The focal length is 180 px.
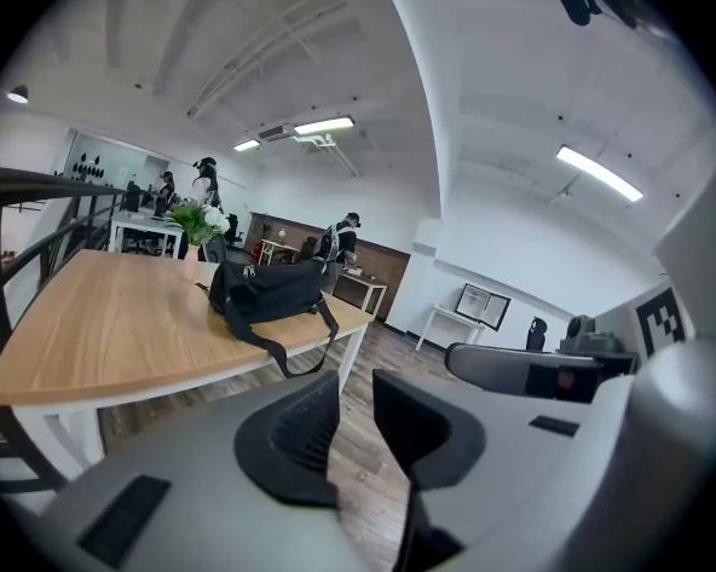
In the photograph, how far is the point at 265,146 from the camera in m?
3.638

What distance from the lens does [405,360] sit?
2226 millimetres

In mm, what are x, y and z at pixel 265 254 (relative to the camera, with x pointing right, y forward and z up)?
(-2217, 4052, 755)

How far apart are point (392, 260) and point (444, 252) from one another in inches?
36.67

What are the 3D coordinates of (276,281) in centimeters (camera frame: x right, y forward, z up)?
(-24.5, 52.0, 1.4)

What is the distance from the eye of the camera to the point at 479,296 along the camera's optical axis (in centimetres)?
245.9

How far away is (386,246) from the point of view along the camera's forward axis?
332.1 cm

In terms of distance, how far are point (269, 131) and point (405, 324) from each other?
4.501 m

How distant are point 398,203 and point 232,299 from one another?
339.8 cm

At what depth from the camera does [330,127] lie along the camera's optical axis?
2.258 meters

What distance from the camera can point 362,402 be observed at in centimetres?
126.5

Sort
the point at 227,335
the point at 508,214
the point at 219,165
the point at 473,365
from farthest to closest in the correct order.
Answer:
the point at 219,165 > the point at 508,214 > the point at 227,335 > the point at 473,365

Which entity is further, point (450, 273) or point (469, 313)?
point (450, 273)

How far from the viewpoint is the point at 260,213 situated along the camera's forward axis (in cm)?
470.5

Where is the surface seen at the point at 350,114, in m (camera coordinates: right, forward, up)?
(-0.105, 2.241, 2.720)

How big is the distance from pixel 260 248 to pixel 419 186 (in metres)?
3.806

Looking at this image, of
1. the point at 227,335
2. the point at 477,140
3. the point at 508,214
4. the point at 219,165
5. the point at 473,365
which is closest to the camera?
the point at 473,365

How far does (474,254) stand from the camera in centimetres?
263.9

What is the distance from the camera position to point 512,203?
7.714 ft

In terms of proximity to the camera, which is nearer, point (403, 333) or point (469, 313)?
point (469, 313)

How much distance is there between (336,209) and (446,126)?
2.749 m

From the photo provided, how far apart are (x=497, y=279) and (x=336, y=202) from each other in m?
3.407

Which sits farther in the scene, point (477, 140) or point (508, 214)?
point (508, 214)
